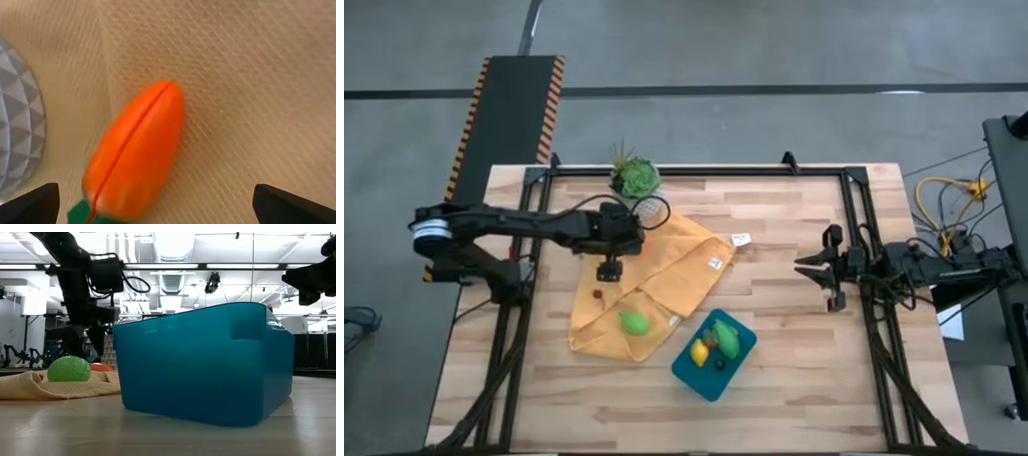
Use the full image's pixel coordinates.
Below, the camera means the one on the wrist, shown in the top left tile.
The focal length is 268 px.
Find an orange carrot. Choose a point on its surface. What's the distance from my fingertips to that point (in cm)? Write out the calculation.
Where the fingertips would meet: pixel (158, 195), depth ≈ 11.0 cm
Orange carrot: pixel (131, 162), depth ≈ 13.3 cm
Ahead = object depth − fingertip depth = 13.3 − 11.0 = 2.3 cm
Right of the fingertips ≈ -1.1 cm
Down from the fingertips ≈ -1.2 cm
Straight-line distance = √(ahead² + right² + down²) = √(2.3² + (-1.1)² + (-1.2)²) = 2.8 cm
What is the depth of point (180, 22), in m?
0.14
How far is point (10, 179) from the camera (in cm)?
15.7
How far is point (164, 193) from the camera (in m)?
0.16
